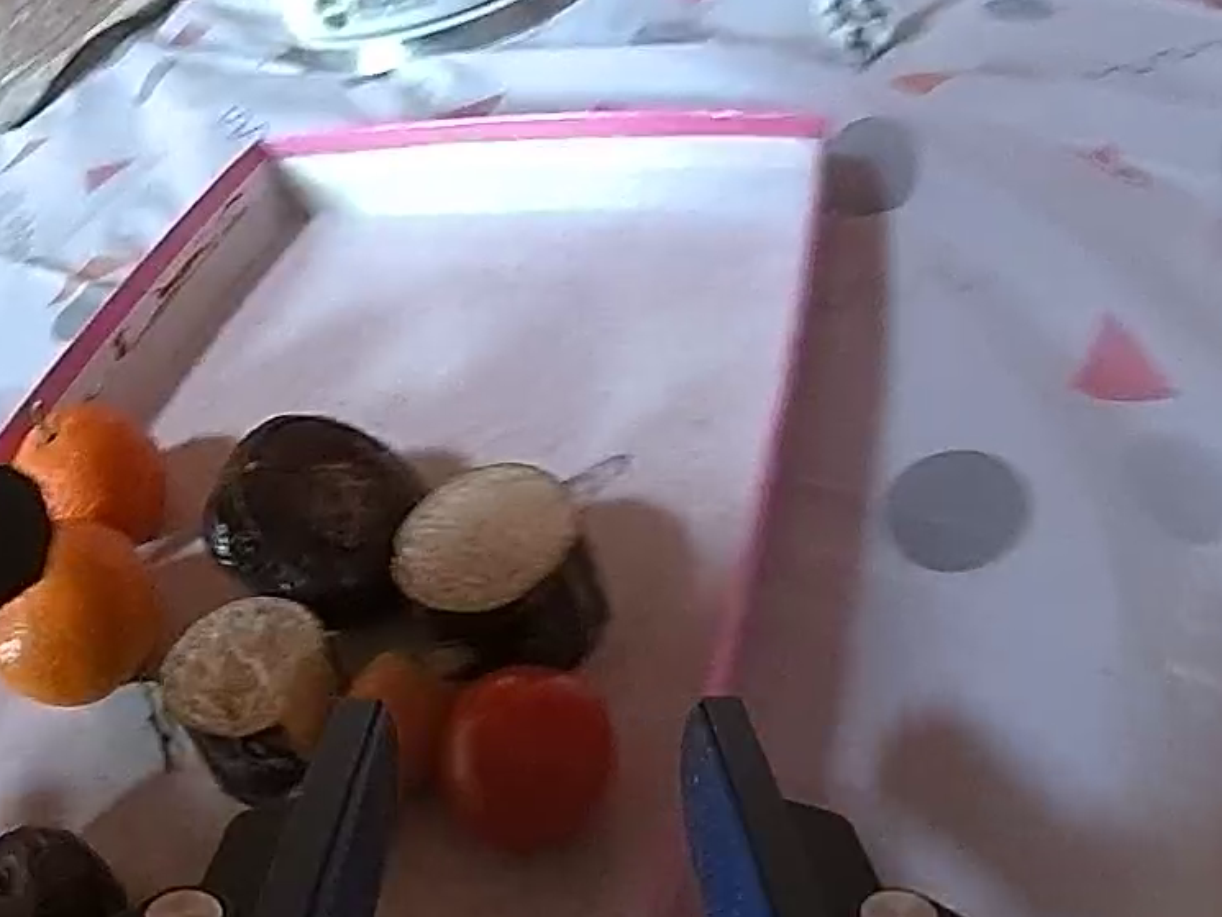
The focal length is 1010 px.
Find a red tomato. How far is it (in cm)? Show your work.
Pixel: (527, 761)
Edges: (443, 760), (612, 760)
Span in the image = 612 - 443 = 169 px
Physical span ≈ 2.7 cm
Depth = focal length * physical span / span in the image = 1010 * 2.7 / 169 = 16.1 cm
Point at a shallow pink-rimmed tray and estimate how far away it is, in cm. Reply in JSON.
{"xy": [573, 296], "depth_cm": 26.4}
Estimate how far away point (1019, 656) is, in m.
0.17
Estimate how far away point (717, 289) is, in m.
0.25
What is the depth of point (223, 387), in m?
0.27
